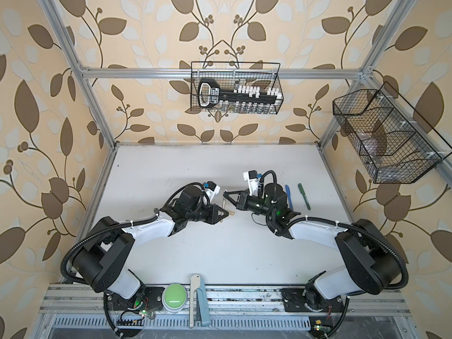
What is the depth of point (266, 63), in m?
0.924
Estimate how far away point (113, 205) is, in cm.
100.2
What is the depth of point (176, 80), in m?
0.976
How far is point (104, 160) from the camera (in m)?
1.212
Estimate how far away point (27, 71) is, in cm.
68.8
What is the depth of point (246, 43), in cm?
85.4
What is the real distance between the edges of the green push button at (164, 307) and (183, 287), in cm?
8.2
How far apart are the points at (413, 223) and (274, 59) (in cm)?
76.2
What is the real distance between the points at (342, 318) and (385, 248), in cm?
43.5
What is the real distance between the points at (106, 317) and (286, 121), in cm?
111.4
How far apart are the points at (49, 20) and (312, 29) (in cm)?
94.5
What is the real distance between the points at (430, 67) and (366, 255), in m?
0.643
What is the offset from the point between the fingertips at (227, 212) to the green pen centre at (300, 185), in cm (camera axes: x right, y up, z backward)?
36.9, 8.4, -20.9
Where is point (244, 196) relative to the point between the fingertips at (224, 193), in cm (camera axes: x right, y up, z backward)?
6.1, 0.0, 9.1
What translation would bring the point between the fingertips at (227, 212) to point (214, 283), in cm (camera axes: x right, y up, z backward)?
-5.0, -24.5, 4.6
